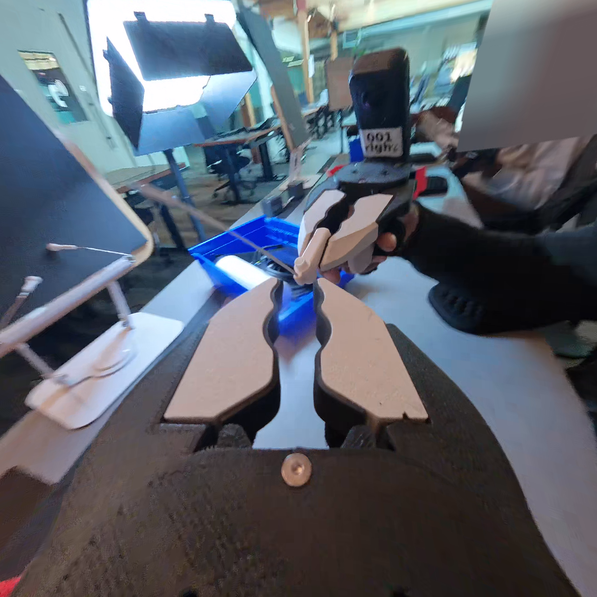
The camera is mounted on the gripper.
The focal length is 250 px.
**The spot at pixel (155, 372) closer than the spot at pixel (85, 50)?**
Yes

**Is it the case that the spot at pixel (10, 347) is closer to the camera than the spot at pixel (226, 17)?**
Yes

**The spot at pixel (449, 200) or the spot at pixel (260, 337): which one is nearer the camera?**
The spot at pixel (260, 337)

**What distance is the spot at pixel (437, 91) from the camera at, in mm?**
~4077 mm

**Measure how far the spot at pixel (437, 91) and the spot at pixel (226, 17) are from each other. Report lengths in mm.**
~5271 mm

